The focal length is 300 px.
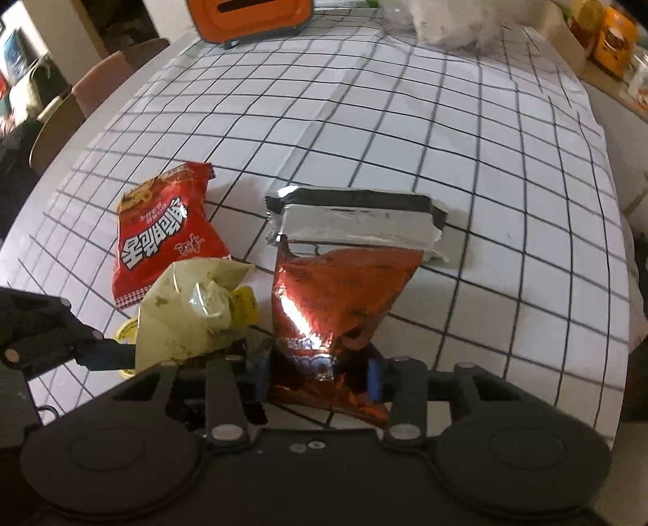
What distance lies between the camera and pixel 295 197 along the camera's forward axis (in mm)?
202

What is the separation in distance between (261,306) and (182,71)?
42.5 cm

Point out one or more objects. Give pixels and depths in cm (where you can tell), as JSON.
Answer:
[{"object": "red-brown foil packet", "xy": [335, 299], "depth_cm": 11.9}, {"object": "white plastic bag", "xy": [453, 24]}]

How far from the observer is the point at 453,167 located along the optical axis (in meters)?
0.221

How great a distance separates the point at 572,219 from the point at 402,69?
0.830 ft

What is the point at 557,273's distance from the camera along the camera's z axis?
17.3 cm

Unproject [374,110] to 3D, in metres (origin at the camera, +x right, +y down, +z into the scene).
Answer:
(0.054, -0.161, 0.259)

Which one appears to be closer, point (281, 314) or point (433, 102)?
point (281, 314)

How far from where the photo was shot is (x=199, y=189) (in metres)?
0.216

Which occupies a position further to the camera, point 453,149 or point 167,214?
point 453,149

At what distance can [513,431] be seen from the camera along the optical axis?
4.9cm

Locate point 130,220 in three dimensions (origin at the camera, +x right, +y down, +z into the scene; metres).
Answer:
(-0.146, -0.043, 0.199)

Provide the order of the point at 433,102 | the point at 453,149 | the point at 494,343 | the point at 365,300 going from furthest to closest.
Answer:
the point at 433,102, the point at 453,149, the point at 494,343, the point at 365,300

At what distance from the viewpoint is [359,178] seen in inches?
8.90

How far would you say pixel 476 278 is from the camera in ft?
0.598

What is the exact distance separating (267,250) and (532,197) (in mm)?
221

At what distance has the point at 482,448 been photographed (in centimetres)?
4.7

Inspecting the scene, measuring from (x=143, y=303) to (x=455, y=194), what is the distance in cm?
22.3
